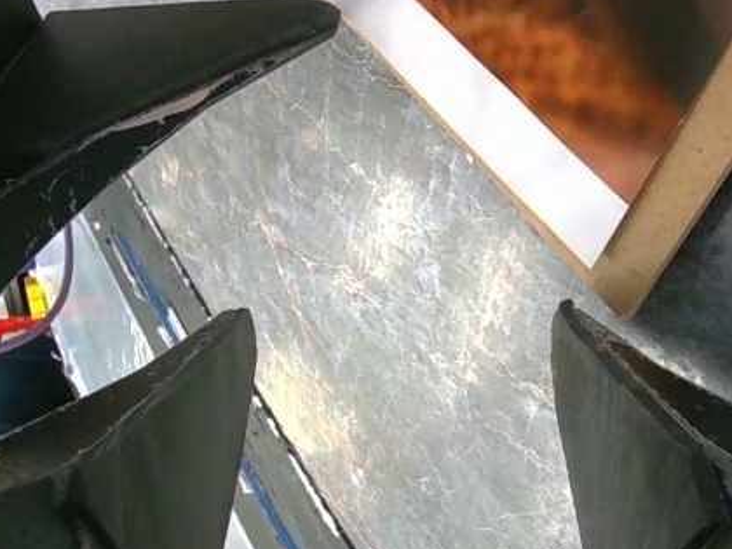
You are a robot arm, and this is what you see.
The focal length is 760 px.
Identify whichever of the spot at pixel (x=682, y=115) and the spot at pixel (x=133, y=271) lies farther from the camera.
Answer: spot at pixel (x=133, y=271)
How far back from the lens is the spot at pixel (x=708, y=483) (meters)?
Answer: 0.072
depth from camera for the spot at pixel (x=65, y=494)
Give it in meters.
Answer: 0.069
Let me know the depth of the spot at pixel (x=194, y=234). Give it in meters.
Answer: 0.387
What is the distance between the camera and the spot at pixel (x=621, y=89) (meters)?
Answer: 0.126
Give the depth of the spot at pixel (x=420, y=101) relative to the camera. Give it in meters.
Answer: 0.177
Give the 3D distance separating the spot at pixel (x=65, y=494) and the spot at pixel (x=133, y=271). Give it in meters.
Answer: 0.465
